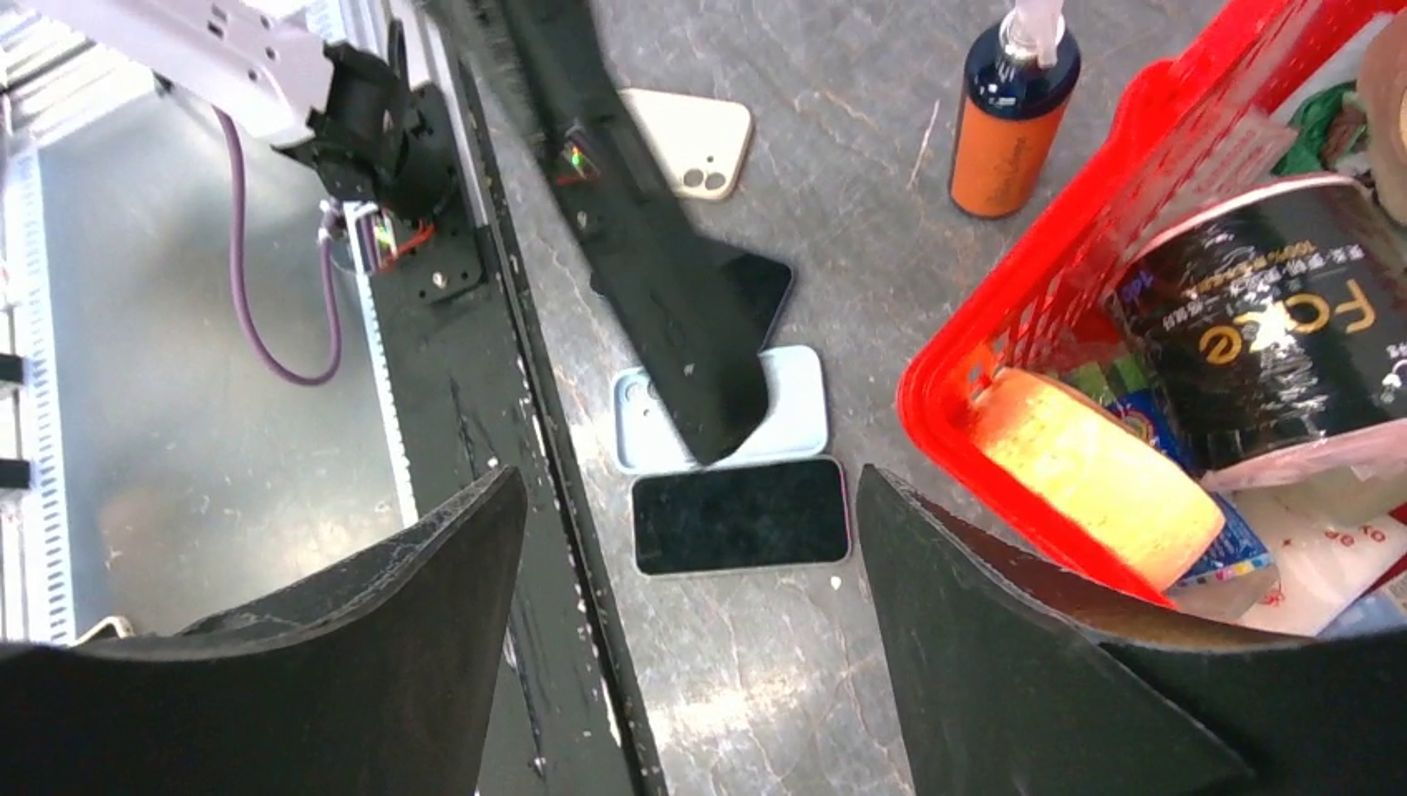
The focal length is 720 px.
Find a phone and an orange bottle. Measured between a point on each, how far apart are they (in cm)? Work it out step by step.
Phone: at (735, 518), depth ≈ 48.3 cm
Orange bottle: at (1022, 57), depth ≈ 33.5 cm
Difference across the image ≈ 27.4 cm
Depth difference = 48.3 - 33.5 = 14.8 cm
Total distance = √(difference across the image² + depth difference²) = √(27.4² + 14.8²) = 31.1 cm
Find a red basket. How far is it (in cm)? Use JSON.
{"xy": [1193, 145], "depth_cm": 26.9}
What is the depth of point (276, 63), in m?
0.420
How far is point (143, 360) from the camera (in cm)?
65.5
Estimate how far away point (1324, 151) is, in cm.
38.1
